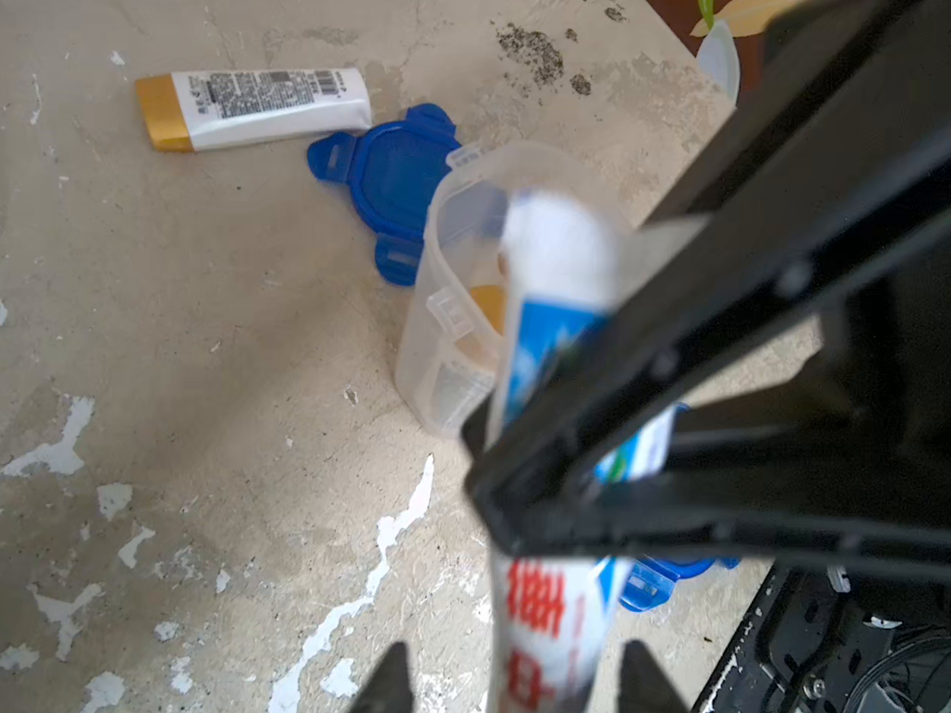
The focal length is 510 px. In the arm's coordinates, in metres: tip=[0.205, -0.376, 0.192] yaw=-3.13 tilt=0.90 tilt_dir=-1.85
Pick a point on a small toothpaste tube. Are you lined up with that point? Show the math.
Small toothpaste tube: pixel (538, 683)
Where the gripper would land if lowered vertically: (517, 672)
Gap right in the image ≈ -0.003 m
Gap up in the image ≈ 0.001 m
Image right, in the arm's axes = (cos(yaw), sin(yaw)) = (cos(-3.13), sin(-3.13)) = (-1.000, -0.012)
Image up, in the arm's axes = (-sin(yaw), cos(yaw)) = (0.012, -1.000)
Move = gap right × image right + gap up × image up = -0.003 × (-1.000, -0.012) + 0.001 × (0.012, -1.000) = (0.003, -0.001) m
Goal = tip + move = (0.205, -0.376) + (0.003, -0.001) = (0.208, -0.377) m
Distance to move = √(0.003² + (-0.001)²) = 0.003 m
Lined up (within 0.02 m)? 0.003 < 0.02, so yes
